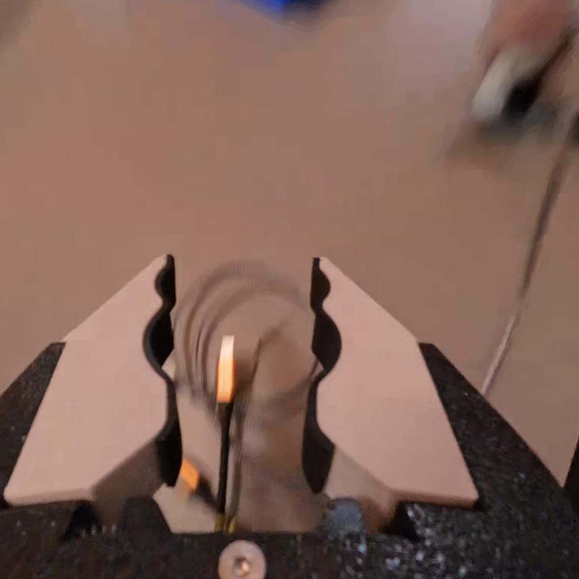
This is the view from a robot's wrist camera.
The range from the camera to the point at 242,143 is 283 mm.
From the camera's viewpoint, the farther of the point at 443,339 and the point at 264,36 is the point at 264,36.
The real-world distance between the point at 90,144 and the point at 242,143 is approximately 121 mm.
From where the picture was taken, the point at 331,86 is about 297 mm away.
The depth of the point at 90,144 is 290 mm.
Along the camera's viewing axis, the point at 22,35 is 336 mm out.
